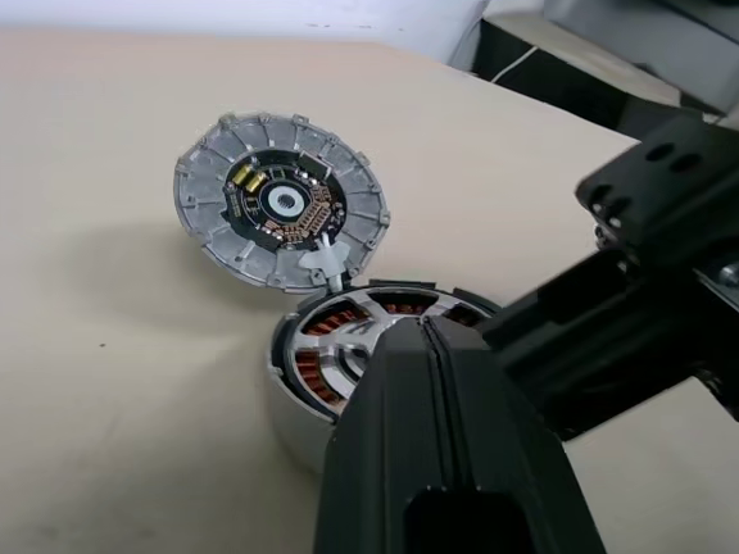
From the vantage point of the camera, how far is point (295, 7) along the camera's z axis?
28.65 inches

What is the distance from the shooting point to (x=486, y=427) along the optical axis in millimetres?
63

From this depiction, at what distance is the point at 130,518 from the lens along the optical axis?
0.442 feet

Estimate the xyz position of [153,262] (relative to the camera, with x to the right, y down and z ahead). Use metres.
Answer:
(-0.096, -0.007, 0.223)

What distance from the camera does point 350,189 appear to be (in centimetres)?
21.0

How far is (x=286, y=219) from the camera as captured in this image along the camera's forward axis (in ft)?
0.658

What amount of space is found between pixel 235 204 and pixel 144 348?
6.4cm

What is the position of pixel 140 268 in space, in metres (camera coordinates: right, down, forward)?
(-0.099, -0.004, 0.219)

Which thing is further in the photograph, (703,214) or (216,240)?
(216,240)

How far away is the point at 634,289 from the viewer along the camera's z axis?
0.102 meters

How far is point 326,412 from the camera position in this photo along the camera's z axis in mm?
143

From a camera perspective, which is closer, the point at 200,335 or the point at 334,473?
the point at 334,473

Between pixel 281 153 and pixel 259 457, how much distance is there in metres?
0.118

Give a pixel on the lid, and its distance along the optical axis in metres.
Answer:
(280, 203), 0.202 metres

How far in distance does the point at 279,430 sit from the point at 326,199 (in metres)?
0.094

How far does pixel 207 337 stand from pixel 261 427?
4.7 centimetres

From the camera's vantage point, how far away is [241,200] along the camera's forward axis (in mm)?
198

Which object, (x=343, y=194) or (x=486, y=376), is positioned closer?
(x=486, y=376)
